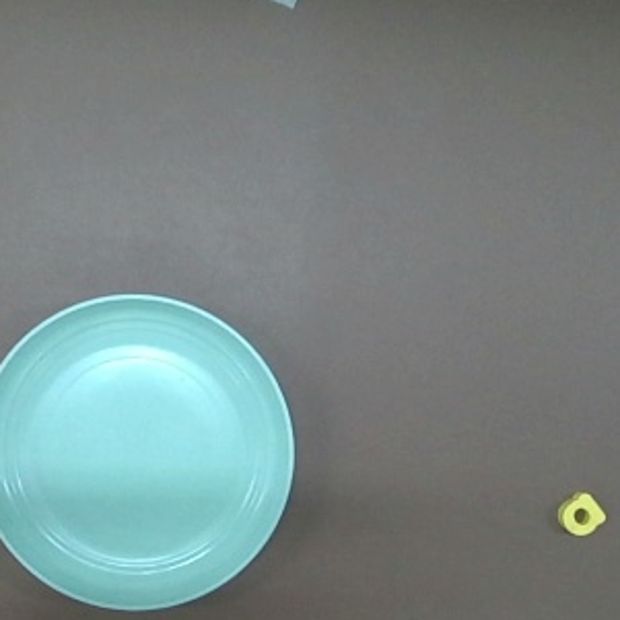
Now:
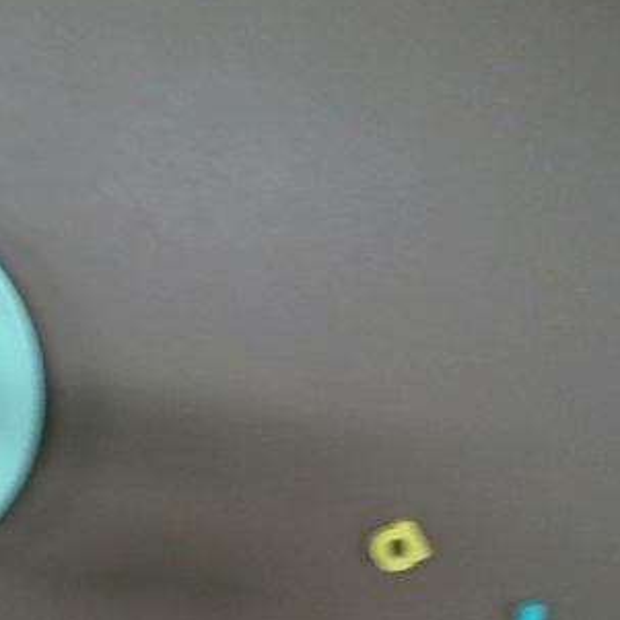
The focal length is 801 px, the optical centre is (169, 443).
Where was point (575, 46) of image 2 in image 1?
out of view
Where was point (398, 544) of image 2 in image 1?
[581, 513]
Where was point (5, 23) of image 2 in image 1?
[222, 168]
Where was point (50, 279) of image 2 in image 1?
[279, 350]
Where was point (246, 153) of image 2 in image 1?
[415, 232]
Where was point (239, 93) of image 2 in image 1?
[403, 189]
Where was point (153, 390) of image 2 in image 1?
[369, 423]
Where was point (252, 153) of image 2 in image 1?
[419, 231]
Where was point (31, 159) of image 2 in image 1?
[254, 263]
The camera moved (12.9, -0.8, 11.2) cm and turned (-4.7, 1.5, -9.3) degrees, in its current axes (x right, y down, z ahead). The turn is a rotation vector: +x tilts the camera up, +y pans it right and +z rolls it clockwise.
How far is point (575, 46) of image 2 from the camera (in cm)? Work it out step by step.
In image 1: out of view, so can't triangulate
Depth ≈ 38.1 cm
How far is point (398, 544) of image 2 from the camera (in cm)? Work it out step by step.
In image 1: (581, 513)
Lens distortion: small
Without the rotation = (581, 513) rotated by (4.7, -1.5, 9.3) degrees = (541, 510)
Parallax in x = 541 - 398 = 143 px
Pixels from centre = 541 - 169 = 372 px
Depth = (focal length * move right - pixels from centre * move ahead) / parallax = (801 * 12.9 - 372 * 11.2) / 143 = (10332.9 - 4166.4) / 143 = 6166.5 / 143 = 43.1 cm
